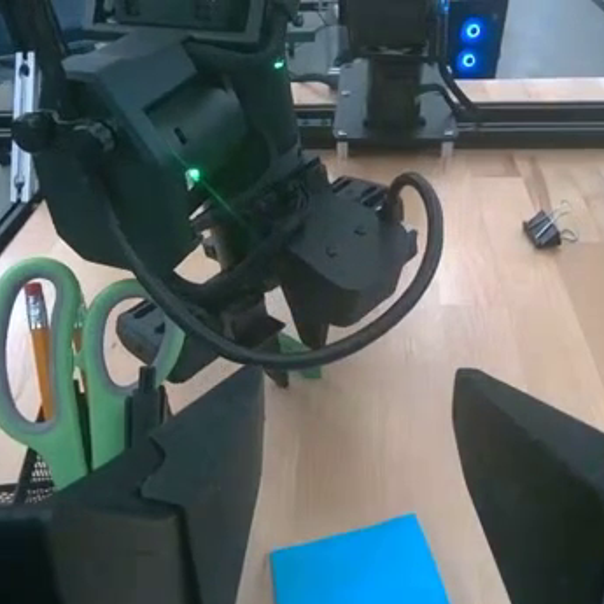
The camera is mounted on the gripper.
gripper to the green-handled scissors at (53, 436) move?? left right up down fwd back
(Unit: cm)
10.9 cm to the left / 6.4 cm down / 9.1 cm forward
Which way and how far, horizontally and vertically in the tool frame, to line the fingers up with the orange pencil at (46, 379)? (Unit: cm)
11.6 cm to the left / 4.8 cm down
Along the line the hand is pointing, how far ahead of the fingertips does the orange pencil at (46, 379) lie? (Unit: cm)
10.7 cm
